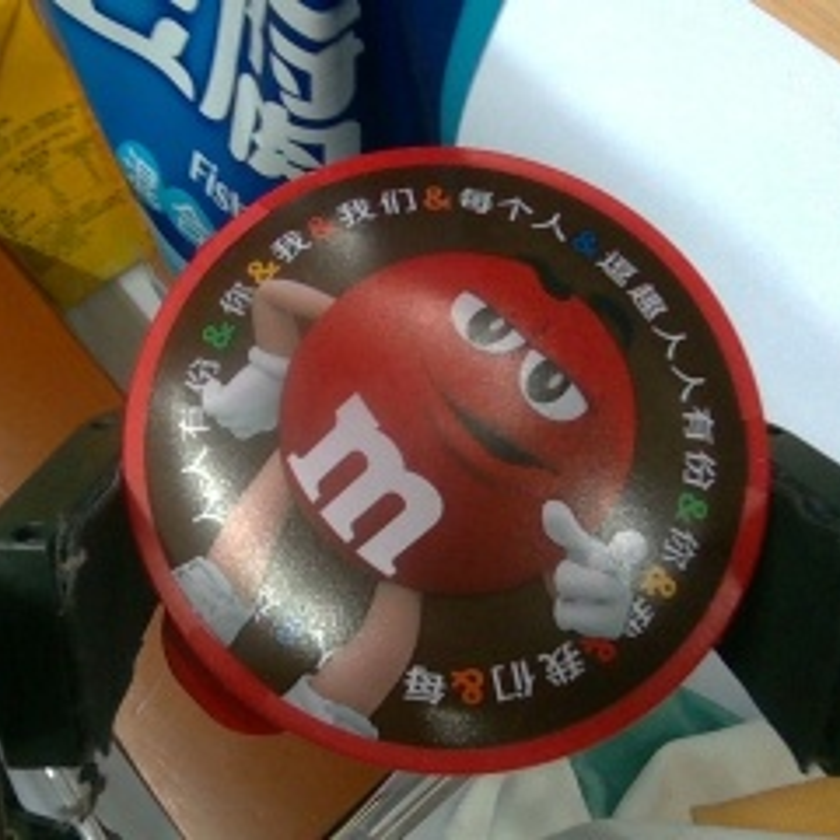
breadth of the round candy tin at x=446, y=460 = 6.7 cm
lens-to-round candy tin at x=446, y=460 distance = 8.0 cm
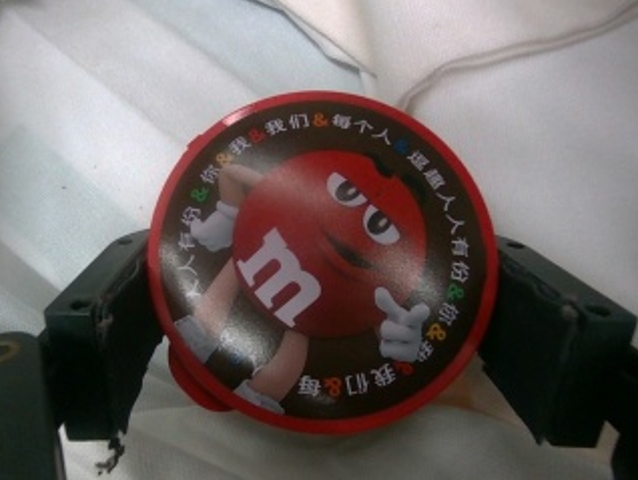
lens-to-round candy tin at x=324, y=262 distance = 8.1 cm
